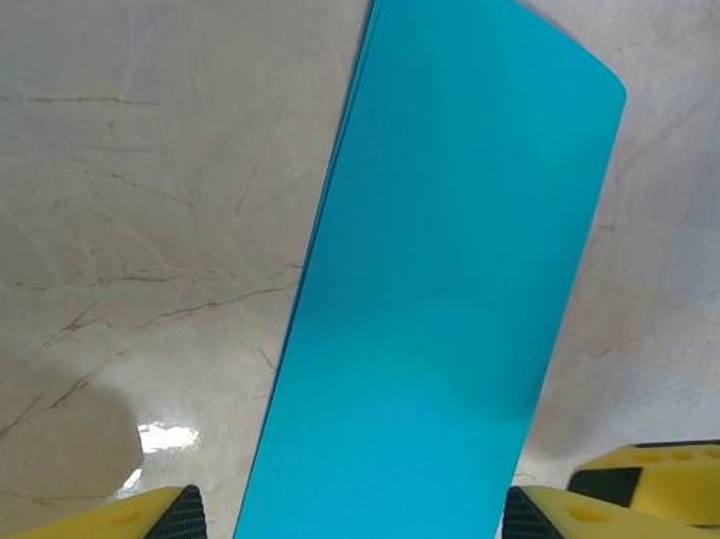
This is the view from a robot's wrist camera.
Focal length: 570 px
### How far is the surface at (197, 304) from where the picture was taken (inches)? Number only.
3.7

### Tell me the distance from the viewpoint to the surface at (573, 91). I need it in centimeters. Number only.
15.5

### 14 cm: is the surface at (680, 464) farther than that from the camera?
Yes

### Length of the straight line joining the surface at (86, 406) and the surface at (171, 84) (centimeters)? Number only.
5.1

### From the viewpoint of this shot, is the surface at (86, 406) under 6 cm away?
No

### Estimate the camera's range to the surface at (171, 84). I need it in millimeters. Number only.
83

